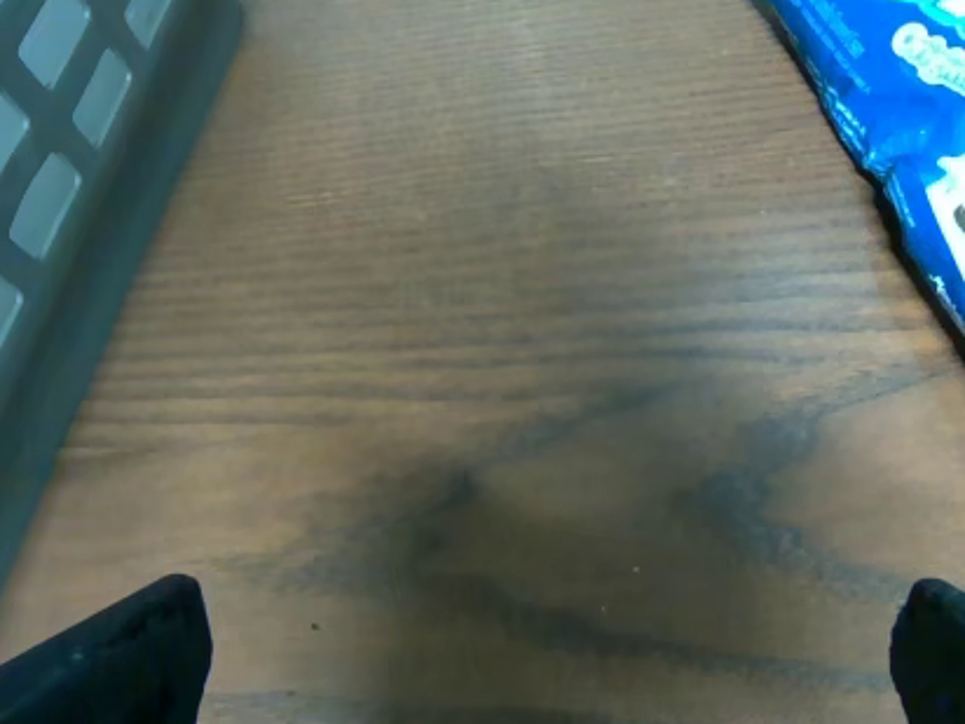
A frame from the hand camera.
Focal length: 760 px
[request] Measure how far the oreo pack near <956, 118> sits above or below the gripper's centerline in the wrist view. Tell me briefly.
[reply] A correction of 1.6 inches up.
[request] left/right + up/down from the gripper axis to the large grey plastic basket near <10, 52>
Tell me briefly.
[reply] Shift 4.7 inches left and 2.3 inches up.
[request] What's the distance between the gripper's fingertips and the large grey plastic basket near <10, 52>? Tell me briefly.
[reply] 6.8 inches away.
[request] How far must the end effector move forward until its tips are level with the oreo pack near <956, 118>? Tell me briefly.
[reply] 5.2 inches from the fingertips.
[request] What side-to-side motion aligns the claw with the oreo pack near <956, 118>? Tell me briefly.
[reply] 4.2 inches right, roughly.
